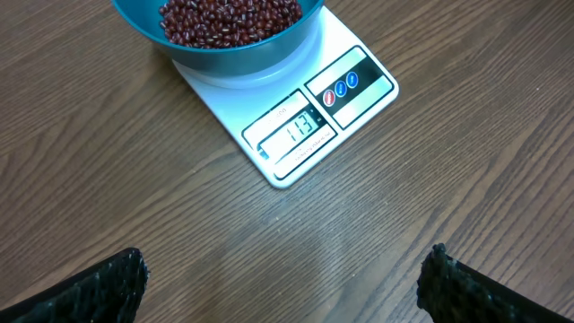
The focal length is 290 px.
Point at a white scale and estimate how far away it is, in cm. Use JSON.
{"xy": [290, 109], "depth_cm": 26.1}
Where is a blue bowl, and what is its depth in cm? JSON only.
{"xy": [238, 61], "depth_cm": 20.0}
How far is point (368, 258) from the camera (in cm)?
24.8
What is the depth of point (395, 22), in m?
0.31
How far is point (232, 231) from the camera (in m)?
0.25
